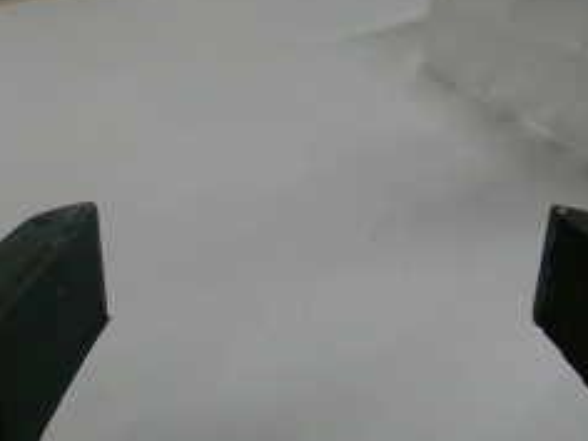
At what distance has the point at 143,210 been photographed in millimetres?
244

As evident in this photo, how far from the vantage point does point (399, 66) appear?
0.37 m

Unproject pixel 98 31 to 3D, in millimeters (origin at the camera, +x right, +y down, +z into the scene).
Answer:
(-136, -132, 365)

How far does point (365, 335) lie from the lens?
210 mm

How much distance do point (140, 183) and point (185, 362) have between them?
0.10 m

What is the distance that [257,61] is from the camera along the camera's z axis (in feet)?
1.16

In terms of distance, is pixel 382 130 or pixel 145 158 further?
pixel 382 130

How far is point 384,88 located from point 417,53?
5.9 centimetres

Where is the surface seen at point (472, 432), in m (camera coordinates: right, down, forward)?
(0.059, 0.071, 0.187)

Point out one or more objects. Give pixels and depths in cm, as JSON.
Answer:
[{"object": "container", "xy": [586, 66], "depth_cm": 27.9}]

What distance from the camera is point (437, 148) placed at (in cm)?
30.3

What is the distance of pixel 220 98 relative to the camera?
0.32 metres

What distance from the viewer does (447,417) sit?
18.9cm

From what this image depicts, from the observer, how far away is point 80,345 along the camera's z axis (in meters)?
0.09

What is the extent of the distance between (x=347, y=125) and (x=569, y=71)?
0.12 metres

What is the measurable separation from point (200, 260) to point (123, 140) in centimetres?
9.4

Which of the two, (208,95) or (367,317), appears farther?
(208,95)

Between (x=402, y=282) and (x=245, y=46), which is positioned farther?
(x=245, y=46)
